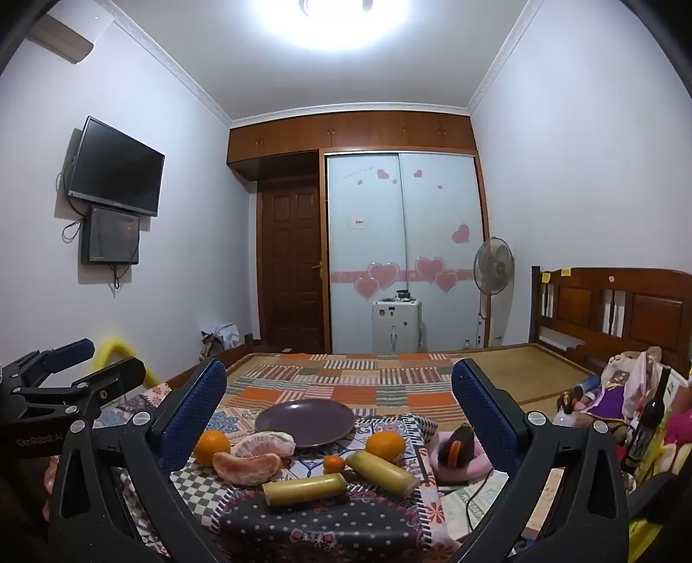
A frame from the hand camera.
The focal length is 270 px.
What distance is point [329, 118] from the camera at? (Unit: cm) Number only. 228.5
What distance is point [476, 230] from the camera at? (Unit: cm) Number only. 220.1
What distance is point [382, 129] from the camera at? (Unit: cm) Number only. 223.9
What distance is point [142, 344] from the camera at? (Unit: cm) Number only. 131.8
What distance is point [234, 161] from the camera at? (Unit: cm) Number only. 241.2
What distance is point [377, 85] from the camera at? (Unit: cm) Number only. 188.7
